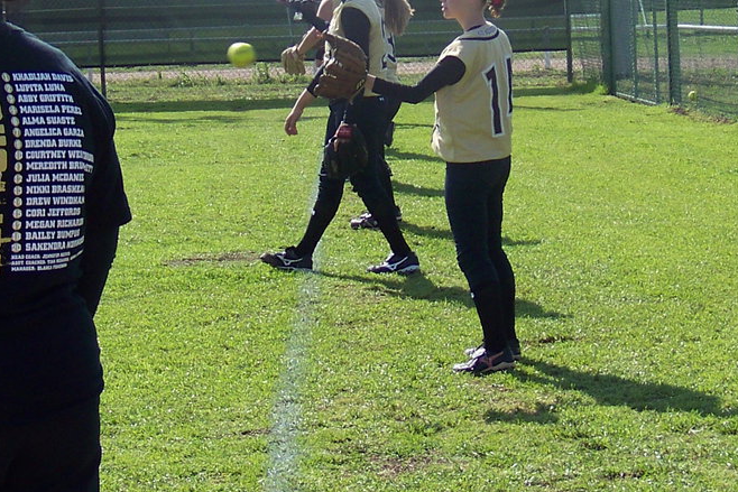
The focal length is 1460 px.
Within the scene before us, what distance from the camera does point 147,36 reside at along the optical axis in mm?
22241

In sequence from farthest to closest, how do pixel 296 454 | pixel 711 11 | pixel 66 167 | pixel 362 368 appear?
1. pixel 711 11
2. pixel 362 368
3. pixel 296 454
4. pixel 66 167

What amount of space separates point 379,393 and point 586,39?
1622 centimetres

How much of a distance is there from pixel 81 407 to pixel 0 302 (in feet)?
0.89

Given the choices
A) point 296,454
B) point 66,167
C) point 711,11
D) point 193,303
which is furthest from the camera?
point 711,11

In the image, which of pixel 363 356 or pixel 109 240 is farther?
pixel 363 356

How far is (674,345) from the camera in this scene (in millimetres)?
6992

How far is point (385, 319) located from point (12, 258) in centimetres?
524

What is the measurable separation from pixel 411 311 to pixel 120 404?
7.01 ft

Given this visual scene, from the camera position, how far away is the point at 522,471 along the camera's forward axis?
532 cm

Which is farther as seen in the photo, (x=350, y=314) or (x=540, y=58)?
(x=540, y=58)

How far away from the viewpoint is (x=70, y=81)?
2.75 meters

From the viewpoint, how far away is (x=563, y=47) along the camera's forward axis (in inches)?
885

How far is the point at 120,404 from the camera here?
249 inches

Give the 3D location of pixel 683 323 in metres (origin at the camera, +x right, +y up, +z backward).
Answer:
(1.60, -0.39, -7.43)

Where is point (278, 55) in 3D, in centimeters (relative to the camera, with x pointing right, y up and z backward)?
(-136, 287, -2212)

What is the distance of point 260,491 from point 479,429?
3.58ft

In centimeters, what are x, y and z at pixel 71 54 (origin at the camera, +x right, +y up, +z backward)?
(-433, 279, -2142)

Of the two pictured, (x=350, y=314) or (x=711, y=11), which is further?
(x=711, y=11)

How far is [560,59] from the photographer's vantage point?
25.2m

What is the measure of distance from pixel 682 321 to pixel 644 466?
2286mm

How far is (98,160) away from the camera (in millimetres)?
2833

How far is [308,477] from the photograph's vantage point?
17.4ft
